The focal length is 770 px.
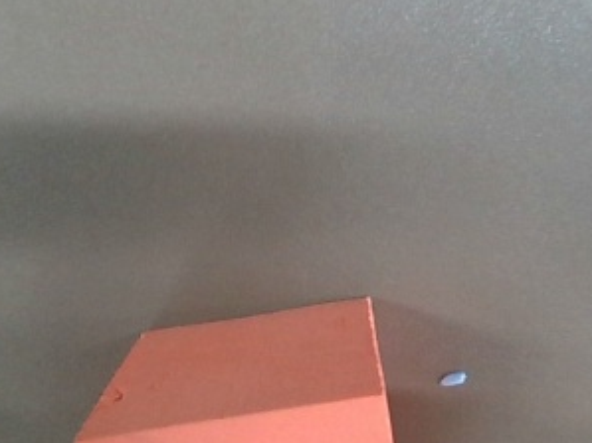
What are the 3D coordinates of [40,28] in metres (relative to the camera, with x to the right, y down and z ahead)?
(-0.062, -0.047, 0.187)

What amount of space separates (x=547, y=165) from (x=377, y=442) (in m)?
0.085

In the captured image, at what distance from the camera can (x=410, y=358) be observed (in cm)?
20.1

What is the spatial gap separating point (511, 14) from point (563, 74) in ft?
0.063

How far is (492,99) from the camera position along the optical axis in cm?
18.6

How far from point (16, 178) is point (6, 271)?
0.081ft

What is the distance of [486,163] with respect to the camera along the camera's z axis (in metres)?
0.190

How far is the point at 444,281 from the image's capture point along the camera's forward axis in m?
0.197

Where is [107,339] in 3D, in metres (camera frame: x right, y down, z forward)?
(-0.049, 0.031, 0.204)

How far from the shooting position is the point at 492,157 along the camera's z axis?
18.9 cm

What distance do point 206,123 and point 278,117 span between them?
18 mm

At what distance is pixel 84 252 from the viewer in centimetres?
19.9

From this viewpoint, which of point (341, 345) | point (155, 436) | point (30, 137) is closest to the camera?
point (155, 436)

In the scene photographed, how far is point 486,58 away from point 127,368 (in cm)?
11.3

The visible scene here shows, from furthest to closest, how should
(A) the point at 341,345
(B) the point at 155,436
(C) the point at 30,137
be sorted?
1. (C) the point at 30,137
2. (A) the point at 341,345
3. (B) the point at 155,436

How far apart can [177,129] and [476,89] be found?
0.074m

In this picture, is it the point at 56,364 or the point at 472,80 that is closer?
the point at 472,80

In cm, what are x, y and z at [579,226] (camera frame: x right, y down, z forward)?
(7.2, 0.1, 19.2)

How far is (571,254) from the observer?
0.194 meters

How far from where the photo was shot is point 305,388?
153mm

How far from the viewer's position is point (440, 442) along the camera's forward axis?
20.6cm

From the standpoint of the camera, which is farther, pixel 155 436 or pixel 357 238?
pixel 357 238
